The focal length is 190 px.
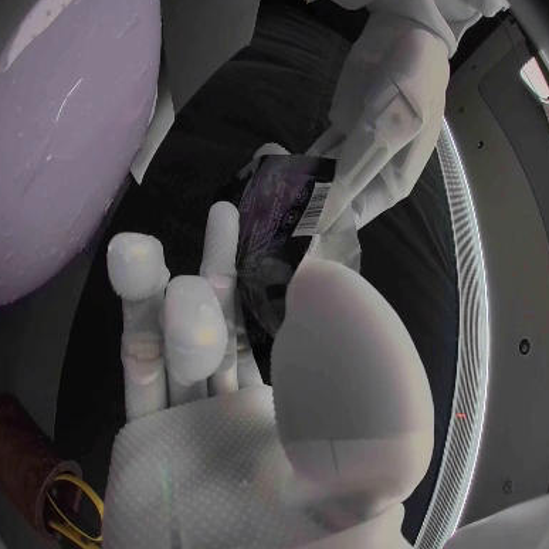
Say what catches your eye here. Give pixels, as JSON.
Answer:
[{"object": "barcode label", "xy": [314, 210]}, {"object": "balloon", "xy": [40, 129]}]

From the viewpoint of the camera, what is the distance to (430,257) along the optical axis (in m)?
0.991

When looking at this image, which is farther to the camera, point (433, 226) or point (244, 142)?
point (433, 226)

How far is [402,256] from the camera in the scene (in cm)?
88.5

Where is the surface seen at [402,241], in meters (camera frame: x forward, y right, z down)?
(0.910, 0.695, -0.156)

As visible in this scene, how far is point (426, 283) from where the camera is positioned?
92.3 centimetres

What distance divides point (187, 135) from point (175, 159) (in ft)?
0.388

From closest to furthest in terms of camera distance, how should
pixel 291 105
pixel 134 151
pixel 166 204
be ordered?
pixel 134 151
pixel 166 204
pixel 291 105

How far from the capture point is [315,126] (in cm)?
89.5

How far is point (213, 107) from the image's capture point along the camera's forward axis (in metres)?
0.743

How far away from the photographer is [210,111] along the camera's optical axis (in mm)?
733

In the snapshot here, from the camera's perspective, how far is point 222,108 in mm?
753

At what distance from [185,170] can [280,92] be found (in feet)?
2.190

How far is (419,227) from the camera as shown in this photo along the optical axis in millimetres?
1008

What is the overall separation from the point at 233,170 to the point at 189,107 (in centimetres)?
38.8

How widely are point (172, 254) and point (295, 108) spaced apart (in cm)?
86.2

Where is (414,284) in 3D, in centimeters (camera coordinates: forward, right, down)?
(88.1, 76.6, 2.6)

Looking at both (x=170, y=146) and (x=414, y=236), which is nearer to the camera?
(x=170, y=146)
